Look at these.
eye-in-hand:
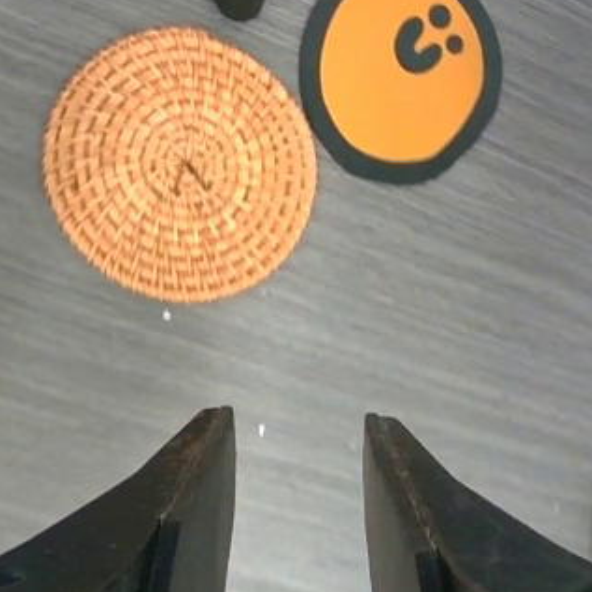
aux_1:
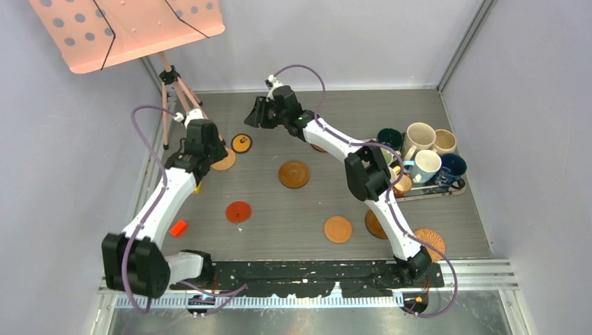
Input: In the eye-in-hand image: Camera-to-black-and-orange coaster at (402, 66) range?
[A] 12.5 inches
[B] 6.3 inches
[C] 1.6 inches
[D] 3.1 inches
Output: [A]
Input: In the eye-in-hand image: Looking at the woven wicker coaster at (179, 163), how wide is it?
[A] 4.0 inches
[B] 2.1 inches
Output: [A]
